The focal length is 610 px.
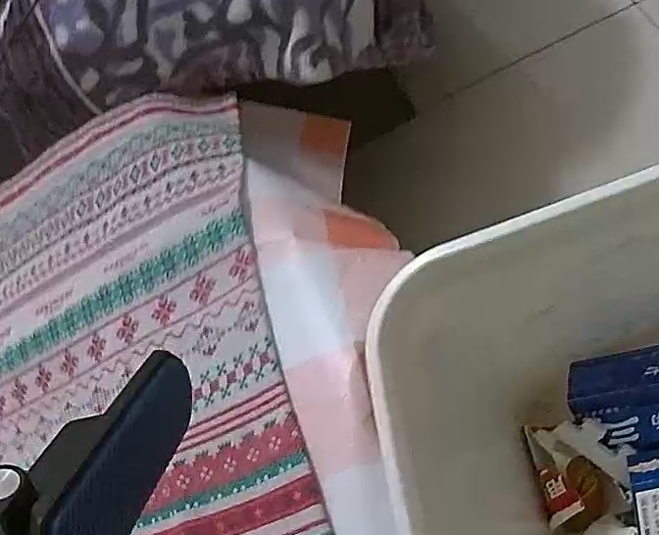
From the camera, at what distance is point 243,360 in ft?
0.981

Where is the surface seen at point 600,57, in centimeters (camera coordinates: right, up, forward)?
(28.3, 22.0, 56.4)

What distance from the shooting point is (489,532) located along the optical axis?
0.299 m

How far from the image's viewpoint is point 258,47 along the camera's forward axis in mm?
447

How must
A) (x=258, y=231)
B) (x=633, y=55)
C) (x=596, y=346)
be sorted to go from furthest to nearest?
1. (x=633, y=55)
2. (x=596, y=346)
3. (x=258, y=231)

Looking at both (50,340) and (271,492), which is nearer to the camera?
(271,492)

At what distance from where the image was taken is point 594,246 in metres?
0.262

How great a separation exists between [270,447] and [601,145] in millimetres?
435

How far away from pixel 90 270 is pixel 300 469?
0.210 meters

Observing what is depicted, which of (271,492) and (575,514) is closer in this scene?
(271,492)

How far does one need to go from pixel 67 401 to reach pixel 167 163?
0.171m

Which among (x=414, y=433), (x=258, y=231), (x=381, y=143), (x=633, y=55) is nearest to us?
(x=414, y=433)

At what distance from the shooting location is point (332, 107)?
23.34 inches

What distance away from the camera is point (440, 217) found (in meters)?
0.591

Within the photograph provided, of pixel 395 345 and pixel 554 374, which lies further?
pixel 554 374

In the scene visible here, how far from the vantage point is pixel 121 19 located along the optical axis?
43.9 centimetres

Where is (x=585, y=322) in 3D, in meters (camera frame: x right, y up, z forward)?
(0.149, -0.035, 0.334)

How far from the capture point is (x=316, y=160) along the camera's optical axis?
1.653 ft

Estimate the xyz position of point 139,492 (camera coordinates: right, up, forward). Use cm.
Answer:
(-3.3, -3.8, 9.4)

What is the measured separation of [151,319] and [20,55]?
0.977 ft

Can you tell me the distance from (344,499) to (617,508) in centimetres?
24.1

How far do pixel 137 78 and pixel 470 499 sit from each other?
1.329 feet

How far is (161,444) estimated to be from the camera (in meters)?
0.104
